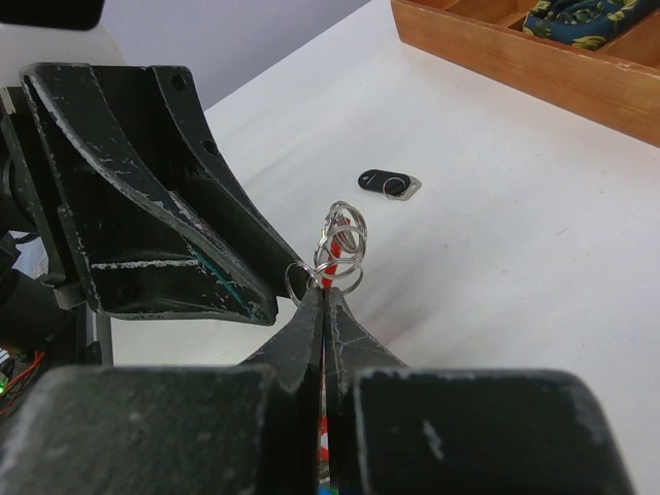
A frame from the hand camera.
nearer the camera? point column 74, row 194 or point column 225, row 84 Point column 74, row 194.
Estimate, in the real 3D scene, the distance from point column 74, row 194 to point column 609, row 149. 31.3 centimeters.
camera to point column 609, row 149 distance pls 27.0 centimeters.
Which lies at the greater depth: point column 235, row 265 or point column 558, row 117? Point column 558, row 117.
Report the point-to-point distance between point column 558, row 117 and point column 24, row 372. 49.3 centimeters.
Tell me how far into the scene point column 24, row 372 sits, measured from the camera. 35.0 centimeters.
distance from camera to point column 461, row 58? 38.7 centimeters.
